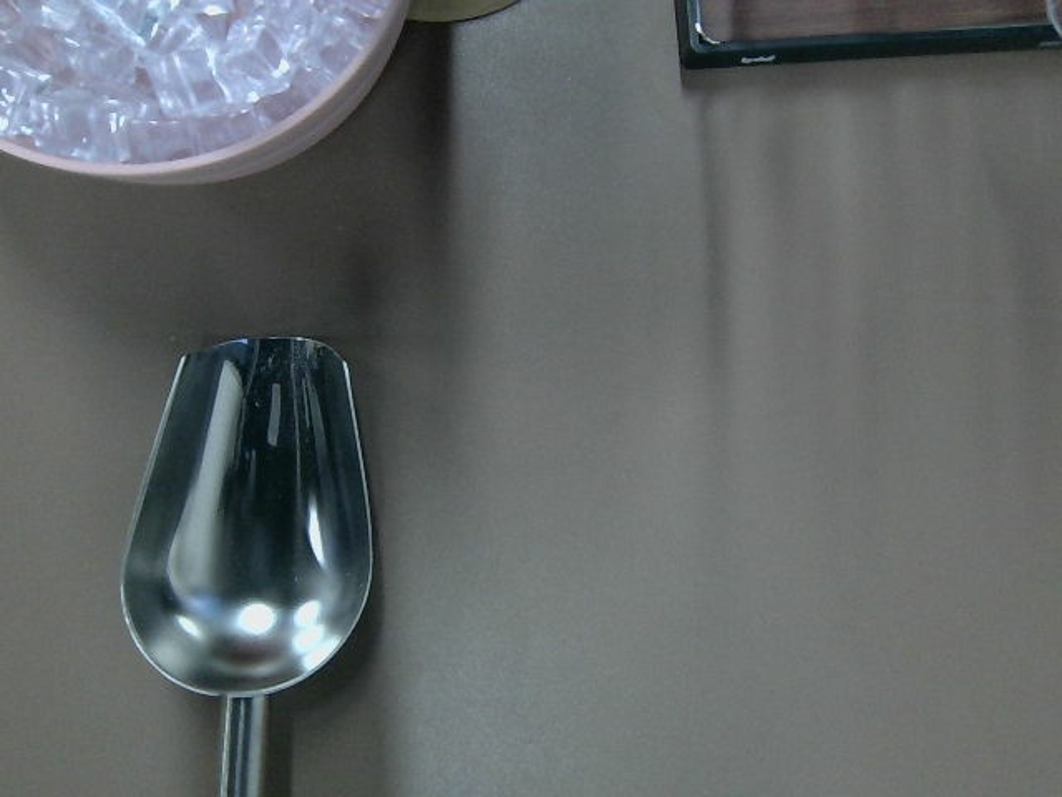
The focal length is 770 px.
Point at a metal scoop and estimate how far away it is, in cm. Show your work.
Pixel: (248, 532)
Edge pixels: (129, 534), (369, 594)
Size in the image = sqrt((369 - 129)^2 + (594 - 534)^2) = 247 px
True size ≈ 9.7 cm
Depth = focal length * true size / size in the image = 770 * 9.7 / 247 = 30.2 cm
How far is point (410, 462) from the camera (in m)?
0.34
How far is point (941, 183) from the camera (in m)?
0.36
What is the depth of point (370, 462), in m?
0.34
